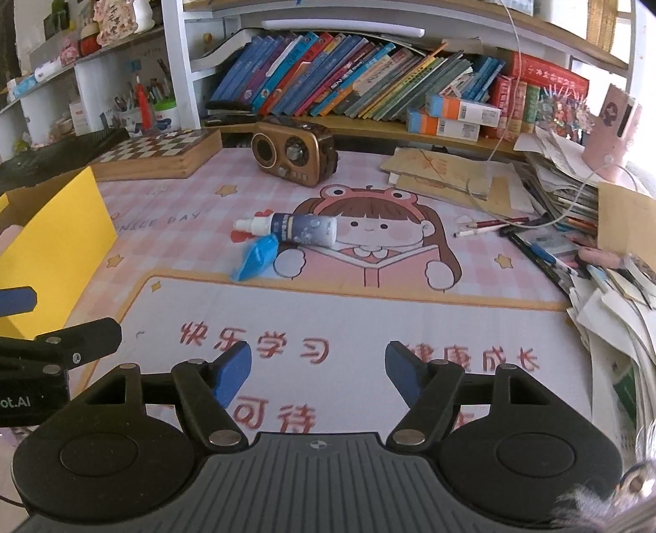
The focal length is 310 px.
Estimate the distance from the camera to the wooden chessboard box @ (161, 156). Give it in inches.
Answer:
18.8 in
Distance, the small blue packet @ (255, 257) to the desk mat @ (353, 313)? Give it in inches.
Answer:
4.2 in
Please give distance of the tube @ (305, 230) from the wooden chessboard box @ (161, 156). Give it in inches.
Answer:
13.6 in
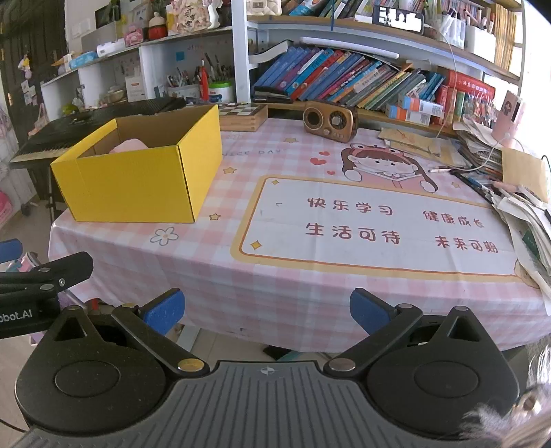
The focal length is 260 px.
Estimate the distance from the camera to the books @ (344, 82). Give it in inches.
Answer:
27.4 in
Distance, the brown radio @ (330, 121) to the books @ (344, 82)? Give it in inches.
Answer:
10.2 in
Please give distance of the surface at (214, 272) from the surface at (420, 180). Give it in inches.
Answer:
17.2 in
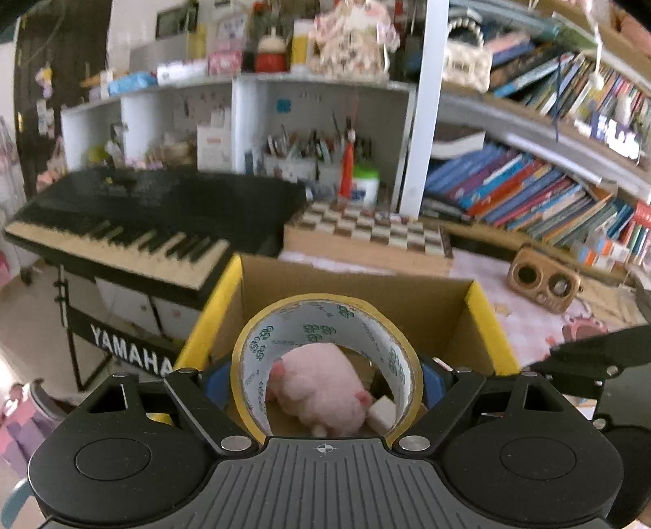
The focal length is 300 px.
Estimate the distance from the camera to the tape roll @ (326, 326). Give it in inches.
Answer:
6.1 in
Distance, the tape roll @ (326, 326) to the plush @ (322, 391)? Give it in inches.
Answer:
3.9 in
Please give distance of the surface at (568, 172) from the surface at (492, 98). Give it in inches.
Answer:
11.0 in
